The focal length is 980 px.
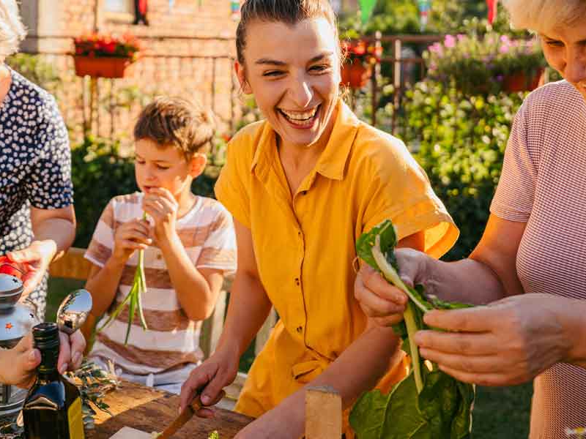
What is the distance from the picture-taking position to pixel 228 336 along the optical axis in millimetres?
2422

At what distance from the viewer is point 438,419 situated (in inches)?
62.3

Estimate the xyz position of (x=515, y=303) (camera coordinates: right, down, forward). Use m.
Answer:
(0.31, 0.12, 1.44)

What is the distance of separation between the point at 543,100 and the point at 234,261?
1.39 meters

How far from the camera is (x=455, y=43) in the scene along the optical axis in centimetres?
671

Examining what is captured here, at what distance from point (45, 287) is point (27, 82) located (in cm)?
69

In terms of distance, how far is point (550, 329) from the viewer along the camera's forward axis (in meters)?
1.45

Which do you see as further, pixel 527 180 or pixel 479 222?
pixel 479 222

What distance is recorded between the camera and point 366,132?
2152 millimetres

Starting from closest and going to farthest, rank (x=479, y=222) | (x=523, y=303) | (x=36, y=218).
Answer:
(x=523, y=303) < (x=36, y=218) < (x=479, y=222)

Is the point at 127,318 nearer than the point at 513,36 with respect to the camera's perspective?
Yes

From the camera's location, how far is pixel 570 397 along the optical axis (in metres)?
1.98

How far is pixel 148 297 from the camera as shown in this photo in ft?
10.4

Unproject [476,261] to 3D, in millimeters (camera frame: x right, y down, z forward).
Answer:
(375, 87, 2073)

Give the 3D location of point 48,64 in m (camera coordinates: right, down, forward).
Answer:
(-2.15, -1.37, 8.47)

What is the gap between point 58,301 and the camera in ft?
20.0

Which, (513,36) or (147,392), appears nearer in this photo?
(147,392)

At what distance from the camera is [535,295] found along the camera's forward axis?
1483mm

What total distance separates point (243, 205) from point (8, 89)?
3.53 ft

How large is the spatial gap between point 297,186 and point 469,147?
443cm

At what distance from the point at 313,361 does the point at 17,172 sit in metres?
1.24

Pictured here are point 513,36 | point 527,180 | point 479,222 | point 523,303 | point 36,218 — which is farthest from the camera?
point 513,36

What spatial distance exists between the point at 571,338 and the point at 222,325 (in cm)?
206
